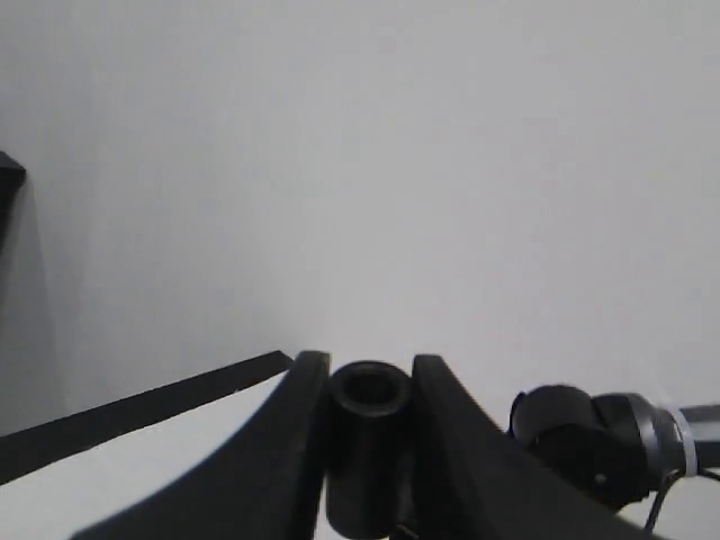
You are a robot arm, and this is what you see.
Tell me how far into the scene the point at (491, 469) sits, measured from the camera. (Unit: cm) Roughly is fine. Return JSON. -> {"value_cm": 7}
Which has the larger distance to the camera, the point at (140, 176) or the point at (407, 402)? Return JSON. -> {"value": "point at (140, 176)"}
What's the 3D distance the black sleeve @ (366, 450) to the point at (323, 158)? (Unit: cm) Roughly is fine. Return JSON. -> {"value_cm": 78}
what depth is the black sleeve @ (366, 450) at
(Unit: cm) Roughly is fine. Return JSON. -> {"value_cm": 11}
